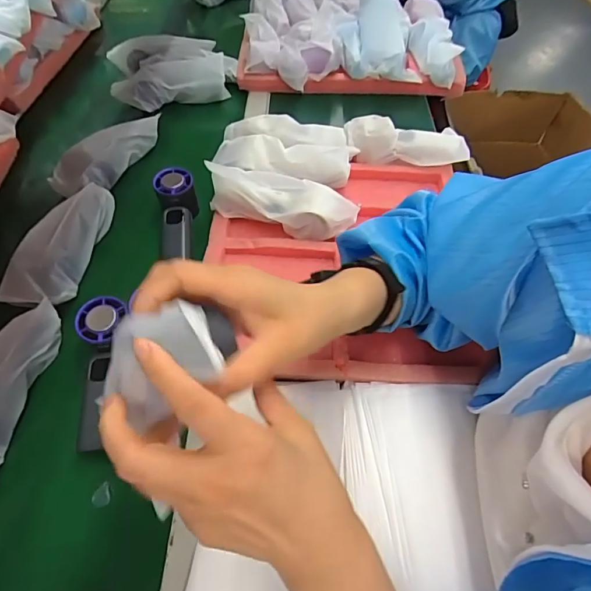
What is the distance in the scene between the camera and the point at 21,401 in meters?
0.43

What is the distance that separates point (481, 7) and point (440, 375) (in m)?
1.26

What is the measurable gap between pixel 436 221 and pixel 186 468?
0.28m

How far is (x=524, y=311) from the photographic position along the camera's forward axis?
11.54 inches

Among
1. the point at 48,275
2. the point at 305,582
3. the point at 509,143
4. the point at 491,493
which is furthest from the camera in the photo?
the point at 509,143

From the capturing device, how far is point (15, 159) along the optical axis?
700mm

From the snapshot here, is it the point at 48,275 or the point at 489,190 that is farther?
the point at 48,275

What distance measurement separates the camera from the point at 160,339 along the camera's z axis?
0.777 feet

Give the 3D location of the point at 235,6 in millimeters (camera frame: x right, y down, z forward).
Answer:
(-159, -772, 1128)

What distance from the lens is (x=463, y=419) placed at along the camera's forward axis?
1.356 feet

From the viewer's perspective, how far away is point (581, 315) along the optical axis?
21.8cm

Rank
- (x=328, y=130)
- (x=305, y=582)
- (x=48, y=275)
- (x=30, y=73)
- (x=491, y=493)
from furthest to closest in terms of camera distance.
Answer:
(x=30, y=73) → (x=328, y=130) → (x=48, y=275) → (x=491, y=493) → (x=305, y=582)

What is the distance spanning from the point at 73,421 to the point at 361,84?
0.76 meters

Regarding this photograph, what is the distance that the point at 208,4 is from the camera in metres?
1.09

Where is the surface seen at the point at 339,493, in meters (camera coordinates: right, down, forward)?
(0.025, 0.111, 0.238)

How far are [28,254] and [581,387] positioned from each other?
54.8 cm

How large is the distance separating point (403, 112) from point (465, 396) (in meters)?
0.64

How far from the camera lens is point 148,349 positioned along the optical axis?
217 mm

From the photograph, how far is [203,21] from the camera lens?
1.11 m

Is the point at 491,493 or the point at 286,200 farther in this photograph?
the point at 286,200

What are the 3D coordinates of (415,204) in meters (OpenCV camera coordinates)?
(0.124, -0.094, 0.438)

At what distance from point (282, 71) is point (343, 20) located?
0.678ft

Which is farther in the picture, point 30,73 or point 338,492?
point 30,73
